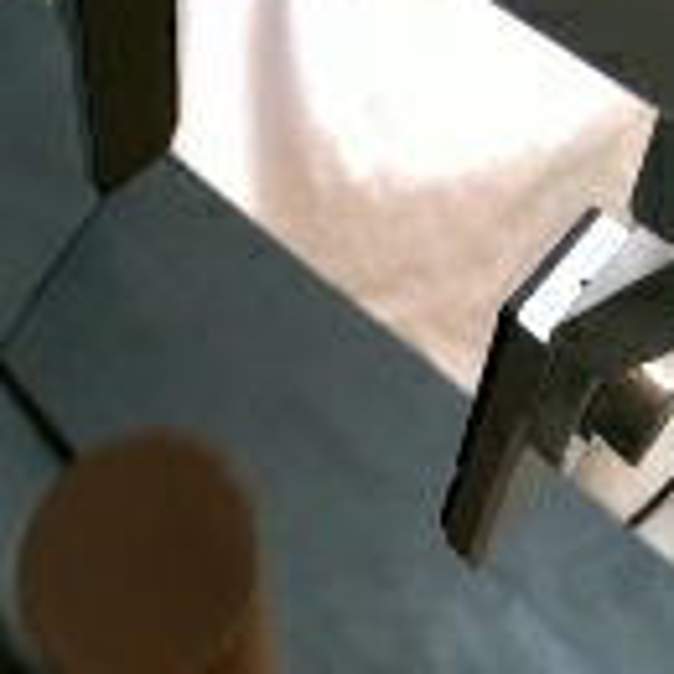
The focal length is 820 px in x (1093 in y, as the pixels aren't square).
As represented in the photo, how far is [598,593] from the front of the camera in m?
0.403

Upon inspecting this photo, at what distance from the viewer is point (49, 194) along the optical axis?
20.87 inches

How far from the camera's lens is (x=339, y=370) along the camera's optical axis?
48.7cm

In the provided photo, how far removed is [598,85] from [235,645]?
1.759 feet

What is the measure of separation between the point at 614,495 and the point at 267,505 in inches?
10.20

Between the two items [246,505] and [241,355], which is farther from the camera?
[241,355]

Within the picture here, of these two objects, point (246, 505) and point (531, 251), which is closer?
point (246, 505)

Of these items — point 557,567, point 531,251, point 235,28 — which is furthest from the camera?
point 235,28

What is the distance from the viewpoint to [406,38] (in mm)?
663

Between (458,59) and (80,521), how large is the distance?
556 mm

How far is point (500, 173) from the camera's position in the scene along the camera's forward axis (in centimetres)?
61.1

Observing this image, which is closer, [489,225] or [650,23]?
[650,23]

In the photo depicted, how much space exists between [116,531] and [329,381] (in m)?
0.353

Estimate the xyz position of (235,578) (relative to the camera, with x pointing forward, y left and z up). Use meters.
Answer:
(0.123, 0.016, -0.028)

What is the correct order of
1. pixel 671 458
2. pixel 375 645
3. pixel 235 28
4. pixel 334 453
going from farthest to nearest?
pixel 235 28 > pixel 671 458 > pixel 334 453 > pixel 375 645

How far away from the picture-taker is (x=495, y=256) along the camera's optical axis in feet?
1.973

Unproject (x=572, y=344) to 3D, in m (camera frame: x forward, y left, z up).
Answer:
(0.108, -0.029, -0.001)

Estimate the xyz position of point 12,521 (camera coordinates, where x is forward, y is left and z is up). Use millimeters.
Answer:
(328, 137, -58)

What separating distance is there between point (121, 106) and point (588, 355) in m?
0.090

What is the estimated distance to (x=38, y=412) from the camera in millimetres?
445

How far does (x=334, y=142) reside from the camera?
2.198 feet

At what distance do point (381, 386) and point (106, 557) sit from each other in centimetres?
36.1

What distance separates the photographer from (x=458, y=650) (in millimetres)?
372
